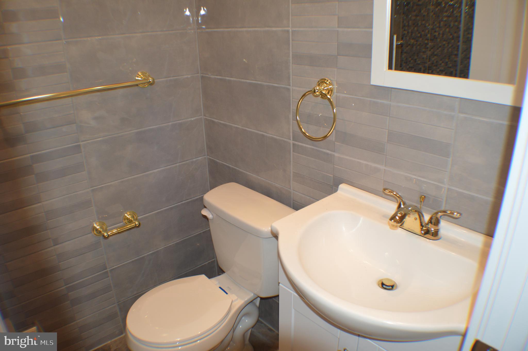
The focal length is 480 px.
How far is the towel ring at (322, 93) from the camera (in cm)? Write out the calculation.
Edges: (318, 79), (323, 140)
Real size ≈ 19.5 cm
Size in pixels = √((323 − 318)² + (140 − 79)²) = 61 px
Depth = focal length × real size ÷ size in pixels = 480 × 19.5 ÷ 61 = 153.4 cm
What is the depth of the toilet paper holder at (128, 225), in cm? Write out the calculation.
Edges: (92, 233), (138, 218)
Real size ≈ 19.9 cm
Size in pixels = √((138 − 92)² + (233 − 218)²) = 48 px
Depth = focal length × real size ÷ size in pixels = 480 × 19.9 ÷ 48 = 199.0 cm
